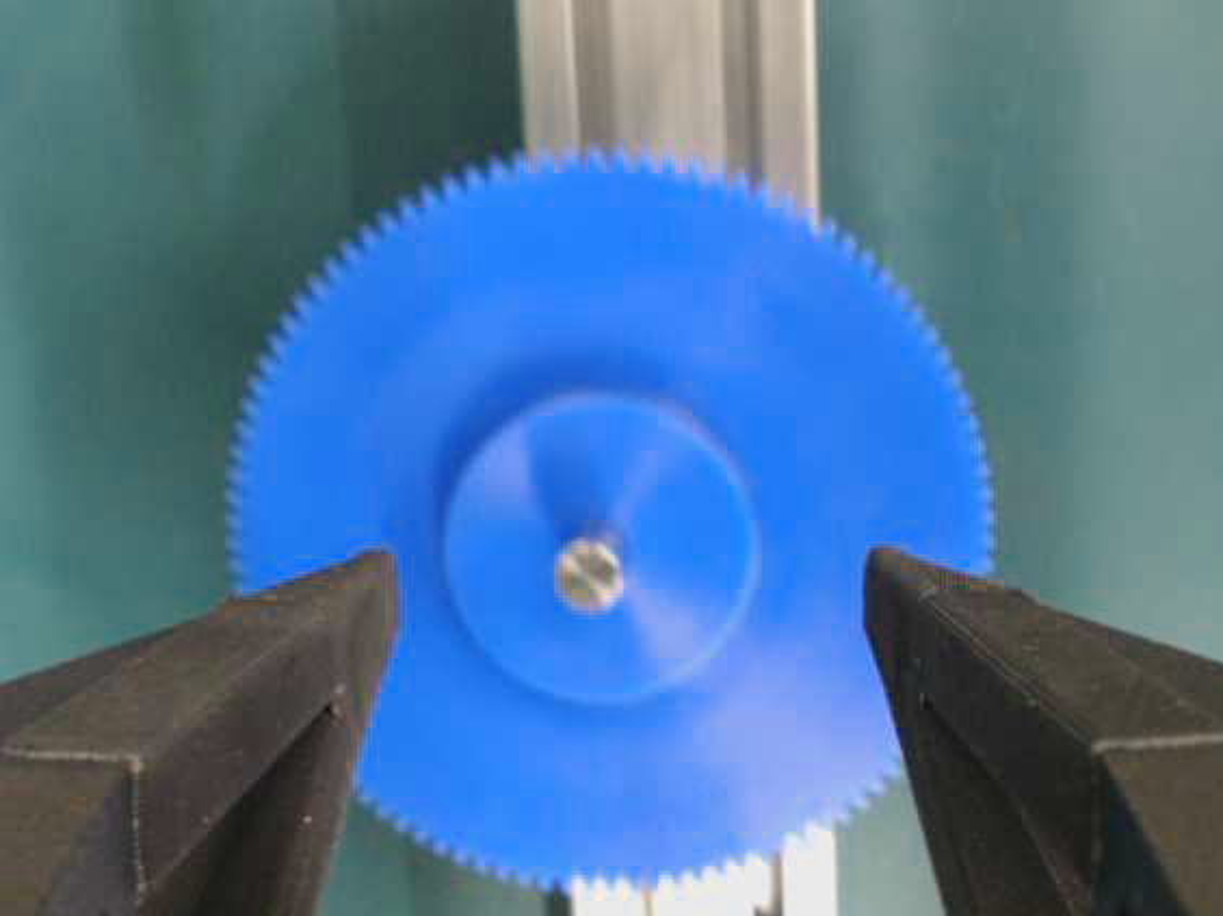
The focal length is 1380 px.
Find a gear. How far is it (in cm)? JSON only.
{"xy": [628, 406], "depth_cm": 26.0}
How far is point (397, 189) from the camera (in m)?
0.31
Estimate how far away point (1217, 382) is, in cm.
31.1
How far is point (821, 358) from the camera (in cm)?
26.2
